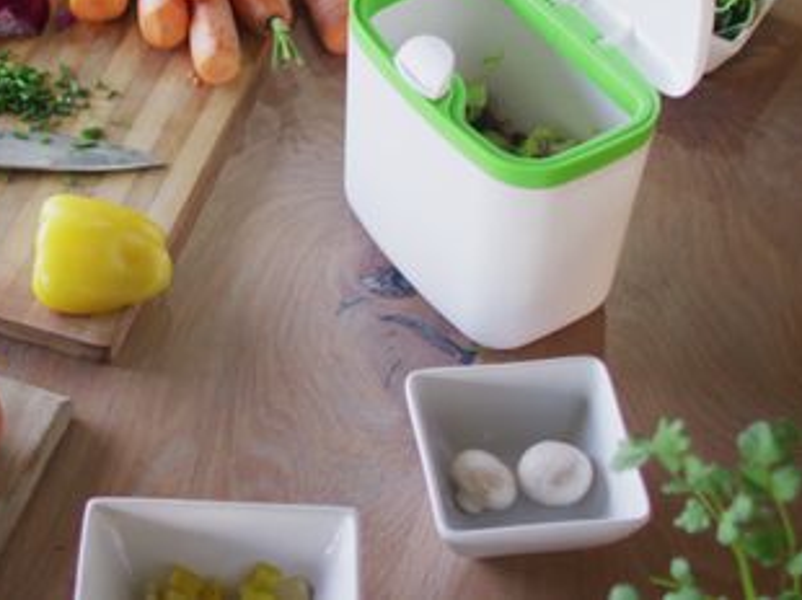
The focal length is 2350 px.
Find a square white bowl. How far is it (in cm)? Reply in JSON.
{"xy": [508, 435], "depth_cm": 121.6}
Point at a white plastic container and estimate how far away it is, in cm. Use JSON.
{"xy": [539, 71], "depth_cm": 126.6}
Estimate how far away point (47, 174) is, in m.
1.36
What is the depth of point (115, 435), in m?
1.25
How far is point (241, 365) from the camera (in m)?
1.28
